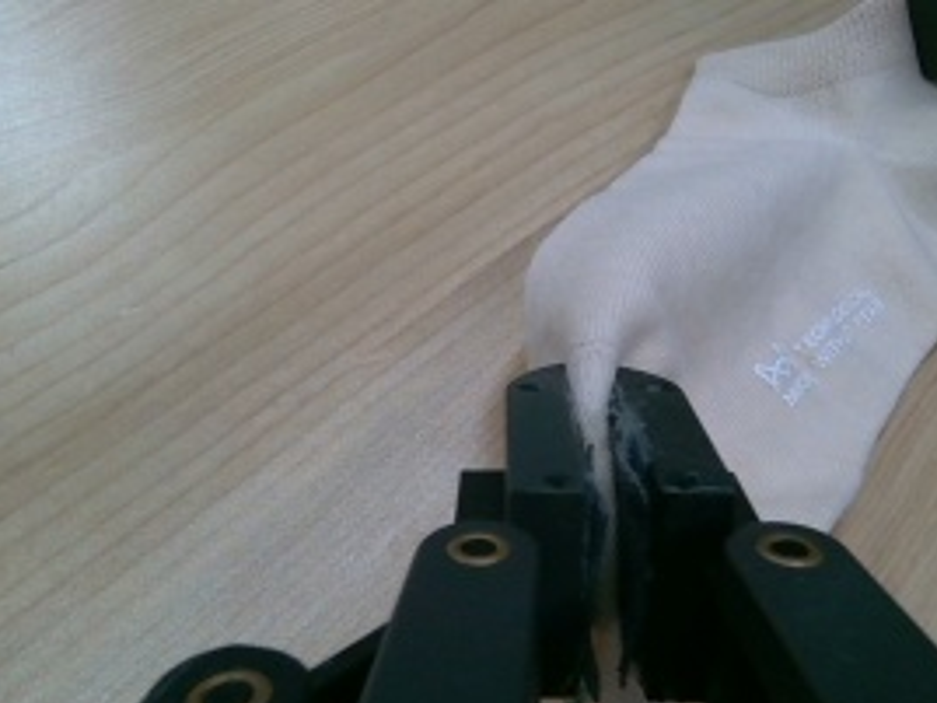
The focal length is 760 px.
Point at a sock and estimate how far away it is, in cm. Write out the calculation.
Pixel: (847, 187)
Edges: (647, 158), (916, 365)
Size in the image = √((916 − 647)² + (365 − 158)²) = 339 px
Physical size ≈ 7.3 cm
Depth = focal length × physical size / size in the image = 760 × 7.3 / 339 = 16.4 cm
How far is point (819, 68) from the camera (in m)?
0.190
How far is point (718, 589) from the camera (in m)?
0.074
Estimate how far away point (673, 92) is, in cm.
19.9
